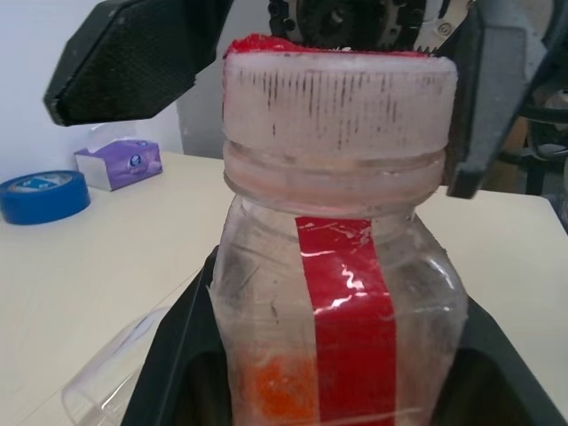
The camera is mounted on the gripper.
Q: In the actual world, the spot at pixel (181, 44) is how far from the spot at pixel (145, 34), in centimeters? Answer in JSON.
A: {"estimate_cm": 1.2}
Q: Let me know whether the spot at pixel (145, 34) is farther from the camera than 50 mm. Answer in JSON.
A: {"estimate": true}
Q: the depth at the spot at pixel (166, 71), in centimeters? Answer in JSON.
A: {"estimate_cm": 7.8}
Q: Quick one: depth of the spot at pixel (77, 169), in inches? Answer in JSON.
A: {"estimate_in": 26.5}
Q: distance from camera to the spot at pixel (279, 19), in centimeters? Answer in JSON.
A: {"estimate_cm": 11.0}
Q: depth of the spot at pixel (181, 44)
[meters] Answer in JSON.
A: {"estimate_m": 0.082}
